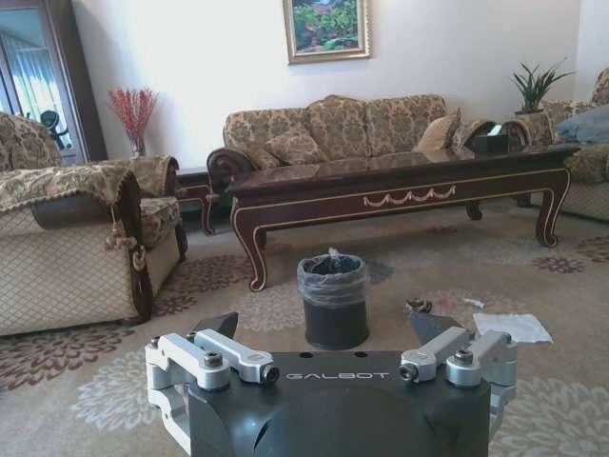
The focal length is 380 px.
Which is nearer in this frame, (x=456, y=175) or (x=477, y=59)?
(x=456, y=175)

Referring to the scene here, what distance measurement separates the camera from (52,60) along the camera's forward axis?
2.913 metres

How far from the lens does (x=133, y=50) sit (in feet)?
10.929

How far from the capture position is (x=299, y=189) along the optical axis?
170.5cm

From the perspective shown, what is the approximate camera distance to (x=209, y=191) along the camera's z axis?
9.433ft

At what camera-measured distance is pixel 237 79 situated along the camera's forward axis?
3495 mm

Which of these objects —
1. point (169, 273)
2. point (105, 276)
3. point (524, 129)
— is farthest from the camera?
point (524, 129)

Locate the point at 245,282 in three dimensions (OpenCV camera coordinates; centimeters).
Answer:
(-31.5, 24.9, 193.9)

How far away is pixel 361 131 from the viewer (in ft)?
11.285

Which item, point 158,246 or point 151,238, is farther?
point 158,246

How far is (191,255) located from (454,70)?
121.58 inches

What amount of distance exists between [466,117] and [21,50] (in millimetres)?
3941

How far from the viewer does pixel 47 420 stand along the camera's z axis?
1047mm

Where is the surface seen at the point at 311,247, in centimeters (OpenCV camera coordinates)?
(3.5, 8.4, 242.3)

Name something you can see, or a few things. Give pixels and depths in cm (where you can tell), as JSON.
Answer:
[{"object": "paper", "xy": [513, 327]}, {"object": "wad", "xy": [418, 305]}, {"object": "bin", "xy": [333, 276], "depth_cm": 117.8}, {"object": "white scrap", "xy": [473, 303], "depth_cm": 144.7}]

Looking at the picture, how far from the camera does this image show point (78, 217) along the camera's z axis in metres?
1.314

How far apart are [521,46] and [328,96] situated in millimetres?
2032

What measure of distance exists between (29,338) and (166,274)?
0.644m
